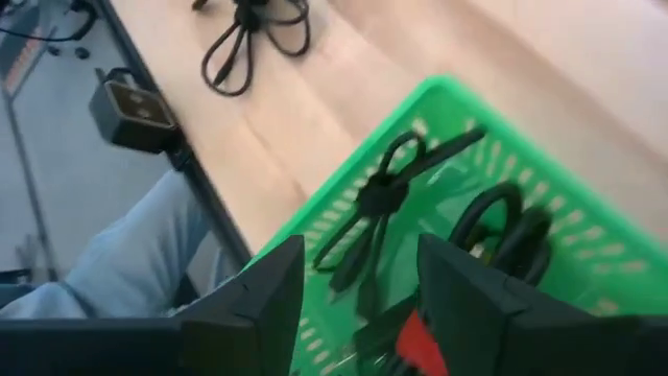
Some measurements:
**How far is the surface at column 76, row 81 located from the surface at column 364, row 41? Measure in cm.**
I'd say 248.8 centimeters.

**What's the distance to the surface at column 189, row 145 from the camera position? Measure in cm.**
It's 27.4 centimeters away.

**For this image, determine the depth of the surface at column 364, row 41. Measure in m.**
That's 0.208 meters.

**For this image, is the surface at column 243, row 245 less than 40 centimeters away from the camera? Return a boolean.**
true

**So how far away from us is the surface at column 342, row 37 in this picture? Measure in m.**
Approximately 0.216 meters.

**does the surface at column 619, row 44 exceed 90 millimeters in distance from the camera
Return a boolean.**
true

